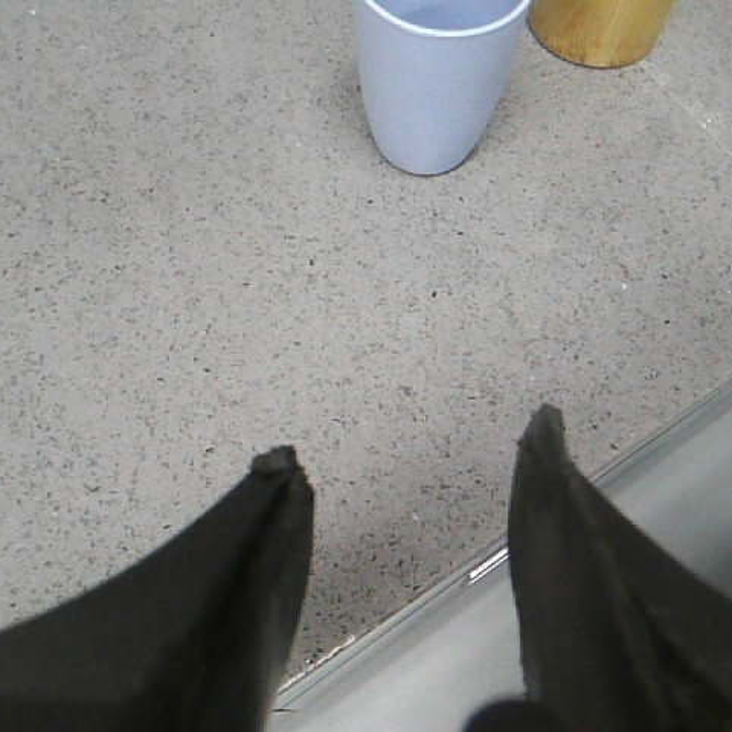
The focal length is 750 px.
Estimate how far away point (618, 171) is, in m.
0.409
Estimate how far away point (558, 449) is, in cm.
11.2
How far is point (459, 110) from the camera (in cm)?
34.3
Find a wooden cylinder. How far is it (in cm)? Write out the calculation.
Pixel: (603, 34)
Opposite edges: (534, 33), (658, 33)
Apparent size = 658 - 534 = 124 px
Real size ~ 7.0 cm
Depth = focal length * real size / apparent size = 750 * 7.0 / 124 = 42.3 cm
